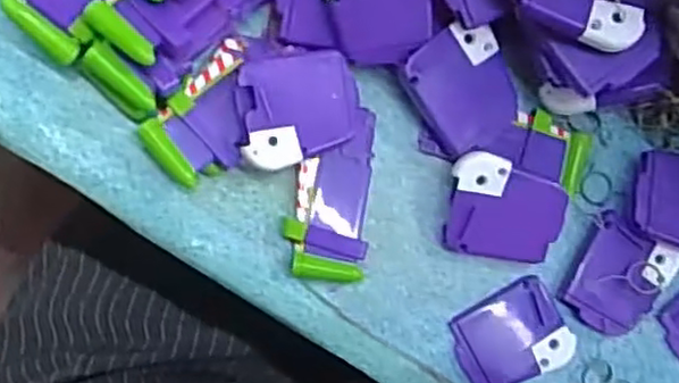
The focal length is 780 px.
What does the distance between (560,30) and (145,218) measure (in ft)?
0.729

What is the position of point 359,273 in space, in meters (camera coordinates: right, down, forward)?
(0.011, 0.043, 0.409)

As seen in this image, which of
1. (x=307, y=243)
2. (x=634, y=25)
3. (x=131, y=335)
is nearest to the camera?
(x=634, y=25)

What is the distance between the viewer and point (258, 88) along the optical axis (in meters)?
0.376

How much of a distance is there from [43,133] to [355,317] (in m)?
0.183

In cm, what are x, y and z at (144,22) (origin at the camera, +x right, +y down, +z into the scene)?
(-8.9, -7.7, 36.4)

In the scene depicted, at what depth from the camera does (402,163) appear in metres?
0.420

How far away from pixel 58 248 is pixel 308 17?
30.8cm

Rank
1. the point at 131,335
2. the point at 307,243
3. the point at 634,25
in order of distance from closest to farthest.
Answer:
the point at 634,25
the point at 307,243
the point at 131,335

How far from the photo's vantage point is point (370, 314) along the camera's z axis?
411mm

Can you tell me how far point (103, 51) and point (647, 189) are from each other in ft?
0.938

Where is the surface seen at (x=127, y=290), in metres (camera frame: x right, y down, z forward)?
(-0.149, 0.070, 0.544)

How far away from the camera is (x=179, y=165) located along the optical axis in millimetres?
383

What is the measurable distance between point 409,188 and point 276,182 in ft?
0.235

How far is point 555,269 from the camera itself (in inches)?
16.77

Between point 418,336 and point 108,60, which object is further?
point 418,336

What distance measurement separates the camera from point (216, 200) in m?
0.401

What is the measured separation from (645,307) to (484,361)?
95 millimetres

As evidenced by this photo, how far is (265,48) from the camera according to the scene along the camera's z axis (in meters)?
0.401

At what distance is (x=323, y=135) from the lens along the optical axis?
39.2 cm

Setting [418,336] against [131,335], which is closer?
[418,336]

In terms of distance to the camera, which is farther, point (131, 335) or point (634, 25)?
point (131, 335)

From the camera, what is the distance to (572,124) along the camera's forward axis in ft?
1.424
